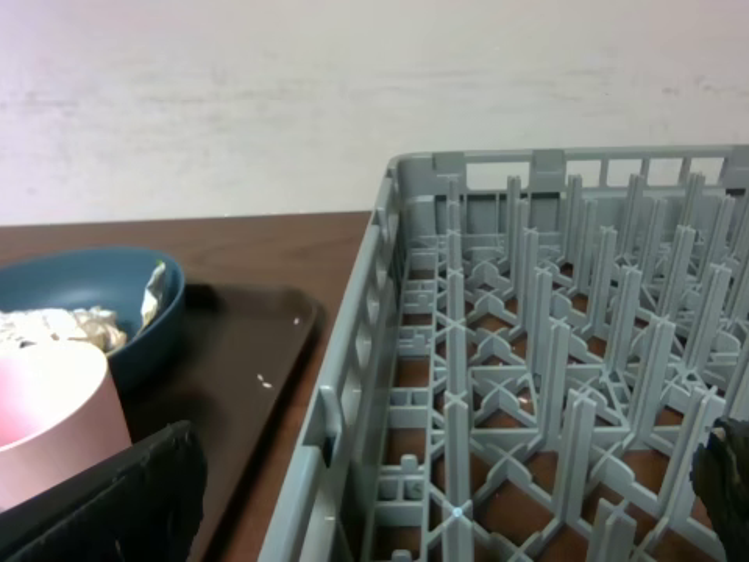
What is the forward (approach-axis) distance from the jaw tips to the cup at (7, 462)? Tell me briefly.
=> 3.3 in.
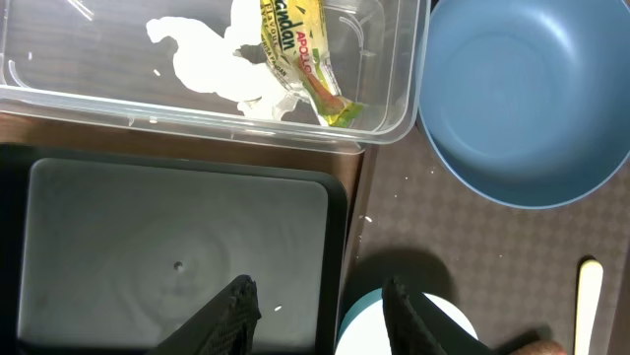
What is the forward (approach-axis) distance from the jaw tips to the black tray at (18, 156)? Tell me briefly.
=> 6.0 in.
